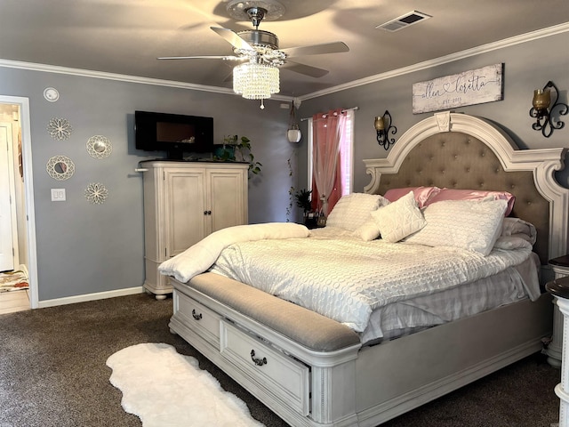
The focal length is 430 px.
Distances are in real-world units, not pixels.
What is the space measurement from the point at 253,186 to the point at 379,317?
357cm

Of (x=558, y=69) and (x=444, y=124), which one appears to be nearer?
(x=558, y=69)

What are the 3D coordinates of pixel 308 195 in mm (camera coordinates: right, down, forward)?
(292, -226, 5301)

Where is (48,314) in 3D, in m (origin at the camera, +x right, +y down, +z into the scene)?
(-2.18, 0.93, 3.96)

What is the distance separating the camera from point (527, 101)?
3268 mm

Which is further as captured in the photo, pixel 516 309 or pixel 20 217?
pixel 20 217

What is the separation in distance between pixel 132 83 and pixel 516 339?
4.17 m

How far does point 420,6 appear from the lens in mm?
2648

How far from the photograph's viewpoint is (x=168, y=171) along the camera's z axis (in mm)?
4309

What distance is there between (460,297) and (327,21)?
197 cm

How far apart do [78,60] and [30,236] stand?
5.59 feet

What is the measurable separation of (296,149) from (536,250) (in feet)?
10.8

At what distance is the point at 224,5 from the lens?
2.61m

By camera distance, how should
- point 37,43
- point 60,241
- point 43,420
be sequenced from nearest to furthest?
point 43,420 < point 37,43 < point 60,241

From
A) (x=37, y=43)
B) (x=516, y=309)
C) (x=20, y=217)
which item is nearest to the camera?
(x=516, y=309)

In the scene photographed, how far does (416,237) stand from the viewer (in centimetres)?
311

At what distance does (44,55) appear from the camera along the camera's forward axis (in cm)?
369

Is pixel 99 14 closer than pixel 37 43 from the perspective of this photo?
Yes

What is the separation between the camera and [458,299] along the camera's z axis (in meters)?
2.43

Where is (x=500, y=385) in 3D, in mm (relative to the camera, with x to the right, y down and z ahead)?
(1289, 1024, 2547)

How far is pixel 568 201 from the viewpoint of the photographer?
2943 mm

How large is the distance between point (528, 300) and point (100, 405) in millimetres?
2707

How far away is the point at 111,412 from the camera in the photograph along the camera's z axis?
229 cm
